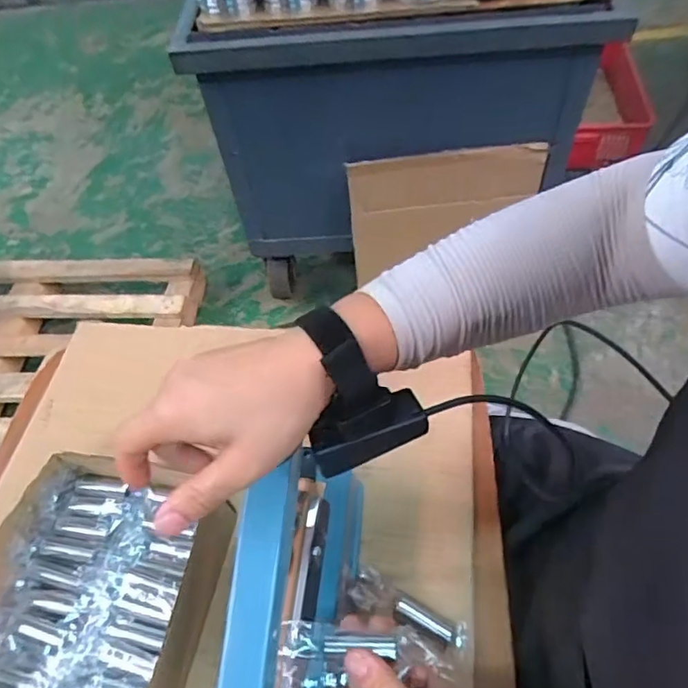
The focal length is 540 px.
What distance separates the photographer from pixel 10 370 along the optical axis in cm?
122.9

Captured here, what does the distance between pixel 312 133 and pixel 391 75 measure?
0.19 m

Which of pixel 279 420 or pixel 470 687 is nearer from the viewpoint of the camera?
pixel 279 420

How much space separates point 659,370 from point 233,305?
1.01 m

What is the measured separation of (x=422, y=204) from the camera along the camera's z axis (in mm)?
1104

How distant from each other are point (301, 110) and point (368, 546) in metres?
0.80

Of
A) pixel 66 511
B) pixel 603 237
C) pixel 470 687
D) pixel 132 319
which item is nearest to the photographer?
pixel 603 237

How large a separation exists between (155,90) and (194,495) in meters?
2.35

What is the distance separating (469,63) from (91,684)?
0.97 metres

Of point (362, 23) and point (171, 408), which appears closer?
point (171, 408)

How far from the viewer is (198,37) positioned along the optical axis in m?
0.89

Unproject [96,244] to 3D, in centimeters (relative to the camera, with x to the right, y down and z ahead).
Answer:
(-74.6, -29.9, 163.3)

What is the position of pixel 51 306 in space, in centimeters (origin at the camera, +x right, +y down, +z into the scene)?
(-71.4, -9.0, 132.1)

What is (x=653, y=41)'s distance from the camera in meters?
1.94

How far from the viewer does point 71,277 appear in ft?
4.49

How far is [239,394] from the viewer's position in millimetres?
278

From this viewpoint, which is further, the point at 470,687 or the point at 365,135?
the point at 365,135

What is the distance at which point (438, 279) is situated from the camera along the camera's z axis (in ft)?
1.01

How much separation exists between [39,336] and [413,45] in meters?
1.02

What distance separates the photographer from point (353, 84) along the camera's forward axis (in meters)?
0.94

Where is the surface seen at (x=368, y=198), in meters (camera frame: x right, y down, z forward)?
(0.050, -0.293, 1.081)

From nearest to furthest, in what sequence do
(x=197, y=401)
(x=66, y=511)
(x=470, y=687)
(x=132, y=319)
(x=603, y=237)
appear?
(x=197, y=401), (x=603, y=237), (x=470, y=687), (x=66, y=511), (x=132, y=319)

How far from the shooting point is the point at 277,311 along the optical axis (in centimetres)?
137.3
